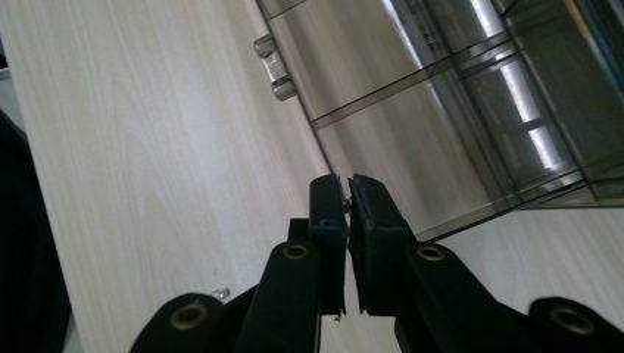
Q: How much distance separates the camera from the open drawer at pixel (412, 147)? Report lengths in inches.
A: 7.8
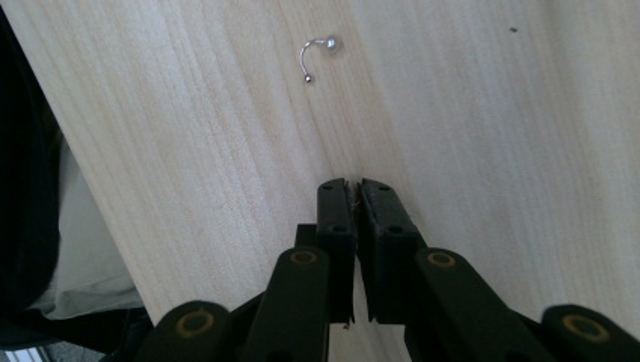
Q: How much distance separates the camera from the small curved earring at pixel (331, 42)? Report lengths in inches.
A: 4.1
